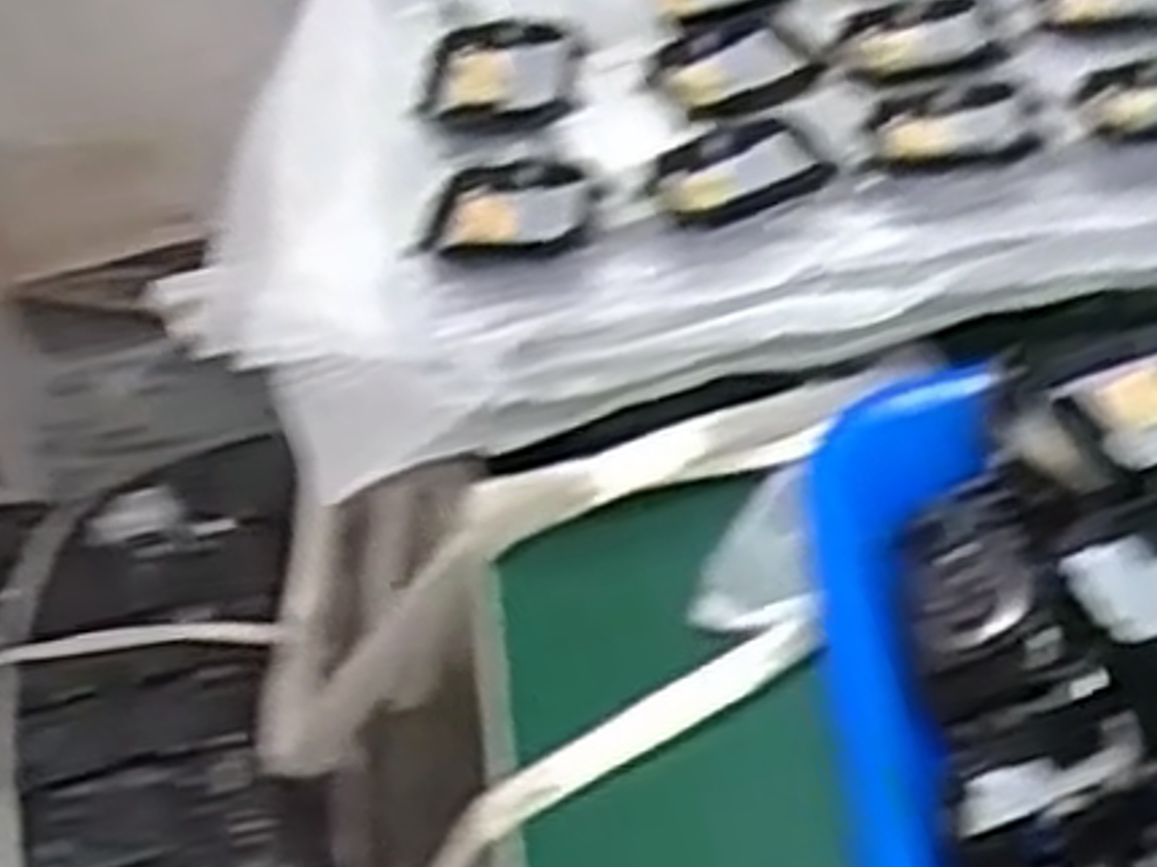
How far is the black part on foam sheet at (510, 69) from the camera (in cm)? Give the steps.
Edge pixels: (422, 77), (577, 77)
Real span ≈ 4.5 cm
Span in pixels = 577 - 422 = 155 px
Focal length ≈ 1930 px
Distance from the camera = focal length · real span / span in pixels = 1930 · 4.5 / 155 = 56.0 cm
